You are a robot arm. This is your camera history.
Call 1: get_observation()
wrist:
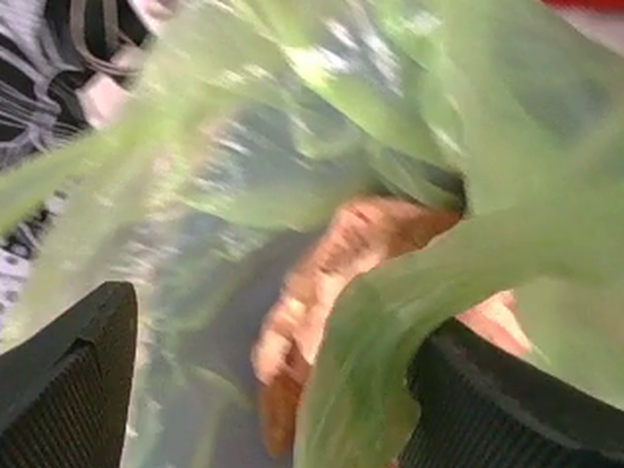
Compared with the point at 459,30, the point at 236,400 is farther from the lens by fourteen centimetres.
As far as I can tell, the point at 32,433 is eight centimetres from the camera.
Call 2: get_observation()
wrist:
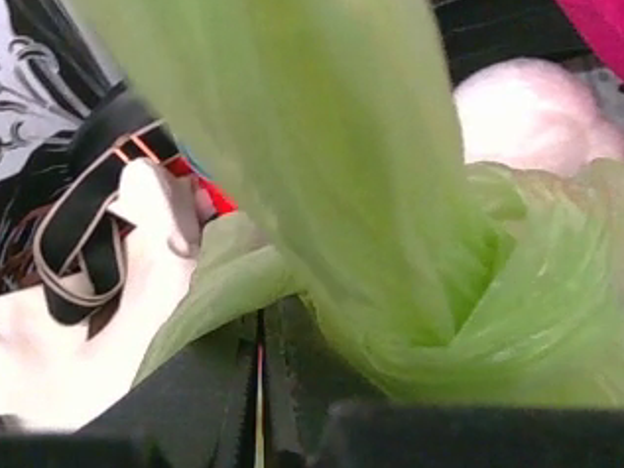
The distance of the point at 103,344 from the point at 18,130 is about twenty-six centimetres.
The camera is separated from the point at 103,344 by sixty-six centimetres.
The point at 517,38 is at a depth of fifty-eight centimetres.
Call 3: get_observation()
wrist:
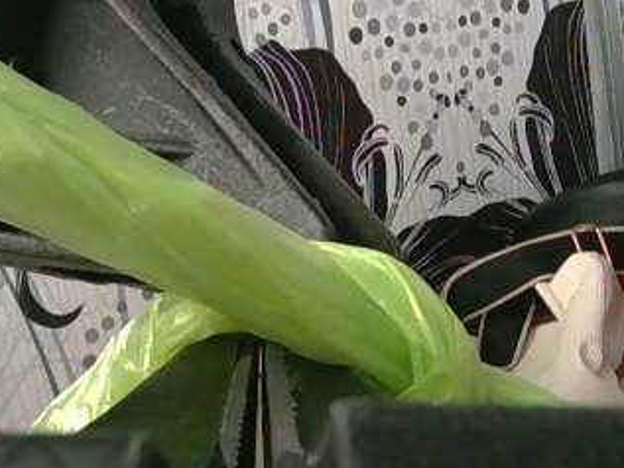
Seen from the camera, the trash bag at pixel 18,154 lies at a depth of nine centimetres.
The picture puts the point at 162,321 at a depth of eleven centimetres.
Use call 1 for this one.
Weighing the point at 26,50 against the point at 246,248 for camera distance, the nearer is the point at 246,248.
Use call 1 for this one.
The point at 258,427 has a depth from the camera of thirty-five centimetres.
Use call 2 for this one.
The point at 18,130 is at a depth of seventy-seven centimetres.
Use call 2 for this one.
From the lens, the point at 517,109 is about fifty-four centimetres away.
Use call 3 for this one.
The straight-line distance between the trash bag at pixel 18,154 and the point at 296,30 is sixty-two centimetres.
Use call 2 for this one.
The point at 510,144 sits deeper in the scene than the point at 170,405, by forty-six centimetres.
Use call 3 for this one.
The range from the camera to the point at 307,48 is sixty-nine centimetres.
